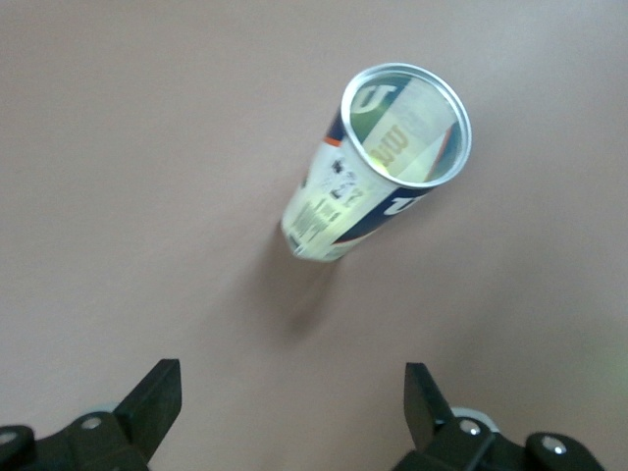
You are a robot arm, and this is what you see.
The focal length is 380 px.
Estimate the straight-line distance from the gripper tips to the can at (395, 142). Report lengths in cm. 19 cm
